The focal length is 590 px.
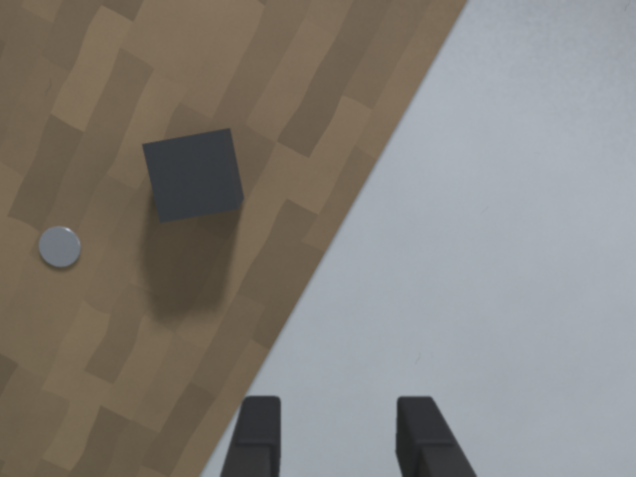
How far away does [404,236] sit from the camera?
0.975ft

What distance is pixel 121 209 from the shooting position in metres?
0.28

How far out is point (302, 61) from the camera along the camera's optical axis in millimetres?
275

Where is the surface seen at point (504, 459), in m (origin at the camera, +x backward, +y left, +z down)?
(-0.325, -0.102, 0.121)

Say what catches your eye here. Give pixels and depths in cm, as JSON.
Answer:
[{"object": "coin", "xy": [60, 246], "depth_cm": 28.5}, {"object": "cube", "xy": [194, 175], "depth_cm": 24.9}]

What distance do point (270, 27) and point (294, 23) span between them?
11 mm

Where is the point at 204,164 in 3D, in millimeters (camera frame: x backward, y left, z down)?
(-249, 48, -31)

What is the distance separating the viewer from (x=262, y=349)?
30.3 centimetres

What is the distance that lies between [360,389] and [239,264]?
9.3 cm

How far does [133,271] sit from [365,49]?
156 millimetres

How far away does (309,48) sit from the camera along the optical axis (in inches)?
10.79

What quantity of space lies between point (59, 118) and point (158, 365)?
0.13 meters

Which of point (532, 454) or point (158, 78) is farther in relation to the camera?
point (532, 454)

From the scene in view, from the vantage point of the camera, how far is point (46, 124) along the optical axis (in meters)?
0.28

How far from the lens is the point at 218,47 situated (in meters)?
0.27

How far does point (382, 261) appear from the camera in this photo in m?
0.30

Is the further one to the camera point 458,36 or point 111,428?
point 111,428
